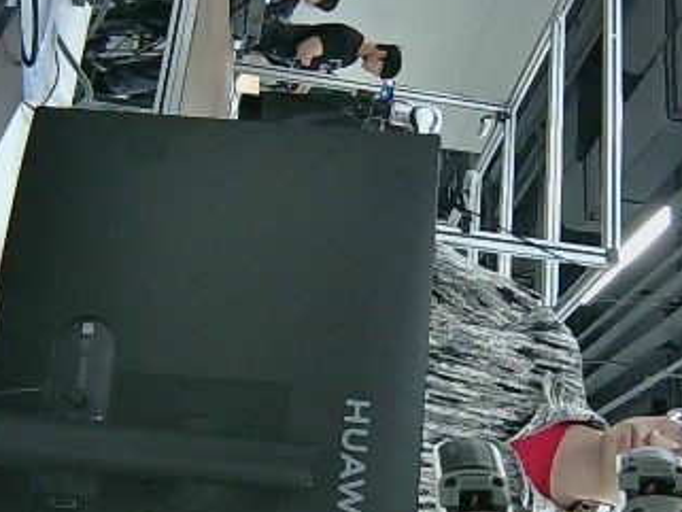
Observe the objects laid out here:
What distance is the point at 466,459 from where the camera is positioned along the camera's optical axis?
25.1 cm

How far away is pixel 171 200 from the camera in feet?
2.44

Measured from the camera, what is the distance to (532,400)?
5.475 ft

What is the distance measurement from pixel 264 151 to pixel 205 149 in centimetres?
4.5

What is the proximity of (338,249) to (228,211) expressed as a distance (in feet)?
0.29

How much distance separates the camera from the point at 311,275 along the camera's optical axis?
28.49 inches

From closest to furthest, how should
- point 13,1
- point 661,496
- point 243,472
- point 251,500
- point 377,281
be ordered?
point 661,496
point 243,472
point 251,500
point 377,281
point 13,1

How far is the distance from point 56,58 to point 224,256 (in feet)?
1.86

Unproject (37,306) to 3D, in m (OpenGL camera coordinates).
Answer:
(-0.217, -0.037, -0.719)

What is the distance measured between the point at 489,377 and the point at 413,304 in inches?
38.79

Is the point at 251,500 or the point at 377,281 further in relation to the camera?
the point at 377,281

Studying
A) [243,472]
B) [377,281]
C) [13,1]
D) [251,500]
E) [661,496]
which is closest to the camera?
[661,496]

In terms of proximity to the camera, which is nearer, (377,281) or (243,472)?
(243,472)

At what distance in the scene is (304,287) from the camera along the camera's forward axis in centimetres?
72.1

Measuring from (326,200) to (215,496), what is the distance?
230 millimetres

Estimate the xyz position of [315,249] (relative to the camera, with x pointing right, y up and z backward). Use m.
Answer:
(-0.018, 0.004, -0.730)

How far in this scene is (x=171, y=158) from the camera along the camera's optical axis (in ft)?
2.48

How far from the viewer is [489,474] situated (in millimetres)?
246

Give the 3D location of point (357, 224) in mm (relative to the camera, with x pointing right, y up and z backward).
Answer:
(13, 24, -737)

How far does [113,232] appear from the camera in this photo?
29.00 inches

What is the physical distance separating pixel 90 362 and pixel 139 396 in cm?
4.3

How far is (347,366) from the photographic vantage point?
0.70 m
